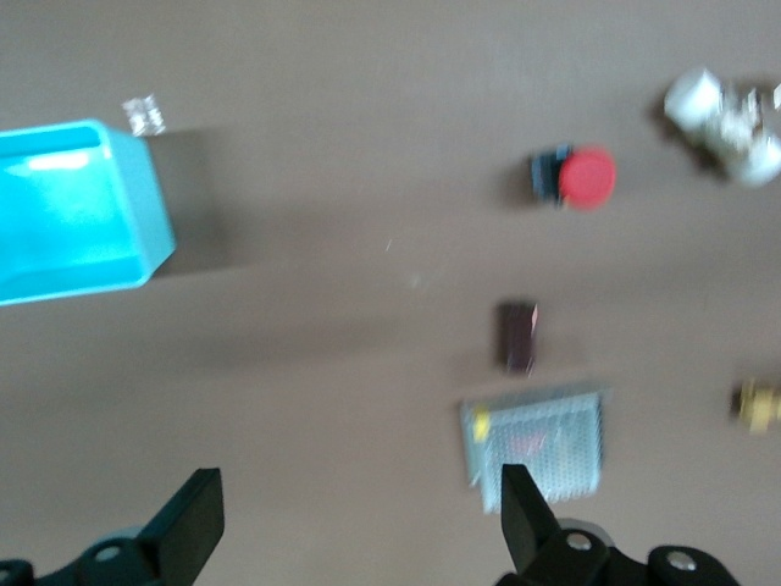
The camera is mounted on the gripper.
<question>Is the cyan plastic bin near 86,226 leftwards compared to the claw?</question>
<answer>yes</answer>
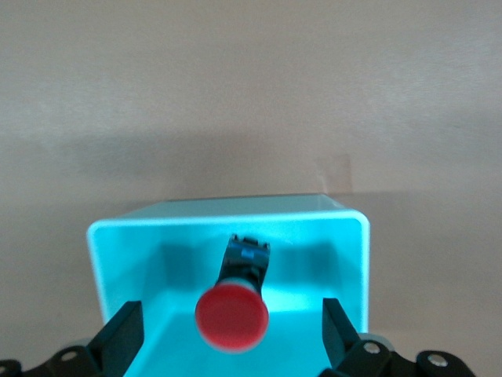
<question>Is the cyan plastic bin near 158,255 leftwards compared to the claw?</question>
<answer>yes</answer>
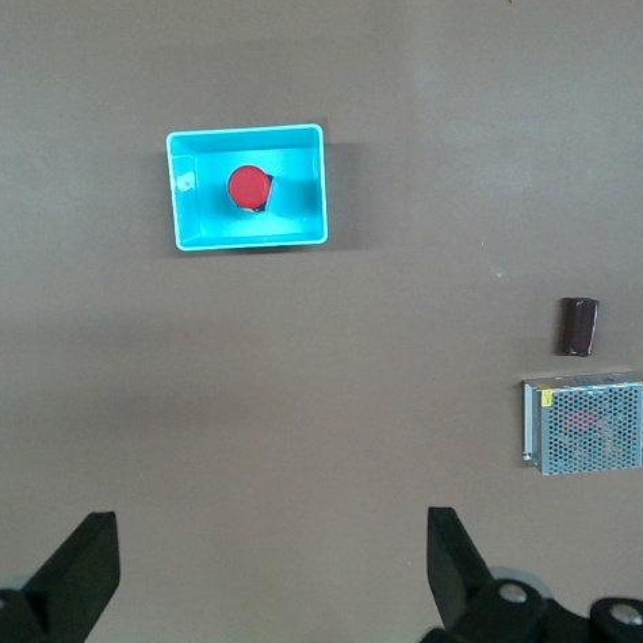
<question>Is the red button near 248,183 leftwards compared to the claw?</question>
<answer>yes</answer>
